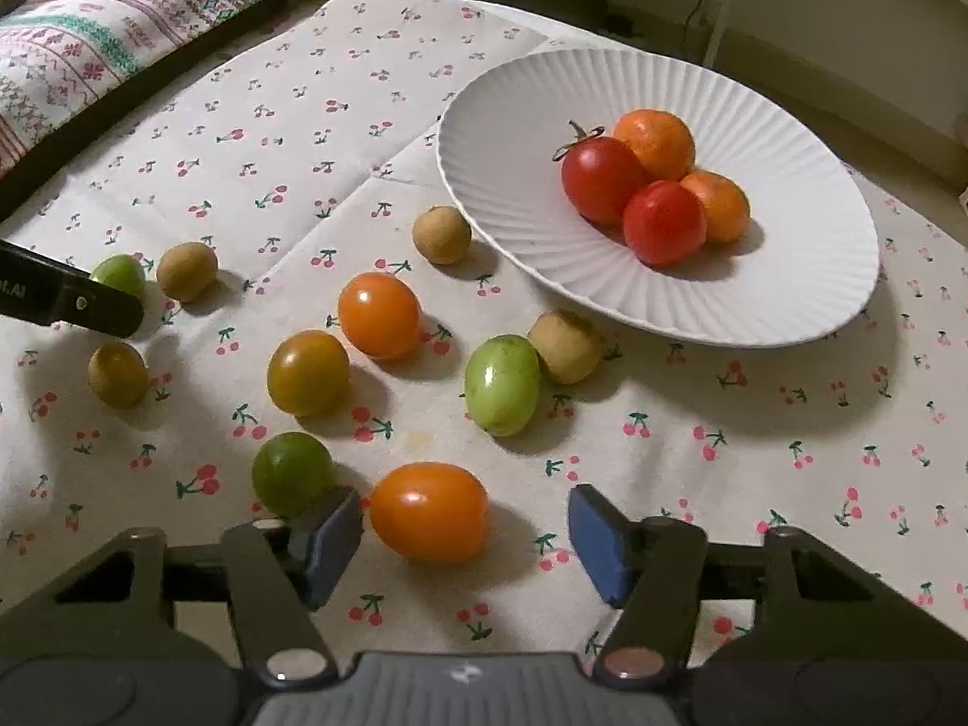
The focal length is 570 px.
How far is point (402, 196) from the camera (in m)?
0.27
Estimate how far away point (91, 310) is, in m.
0.17
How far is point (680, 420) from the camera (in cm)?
20.3
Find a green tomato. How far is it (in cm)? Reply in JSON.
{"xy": [292, 474], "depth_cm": 16.8}
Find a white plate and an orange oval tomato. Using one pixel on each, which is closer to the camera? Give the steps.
White plate: at (756, 104), depth ≈ 26.4 cm
Orange oval tomato: at (428, 512), depth ≈ 15.8 cm
Comparison: 15.8 < 26.4
Answer: orange oval tomato
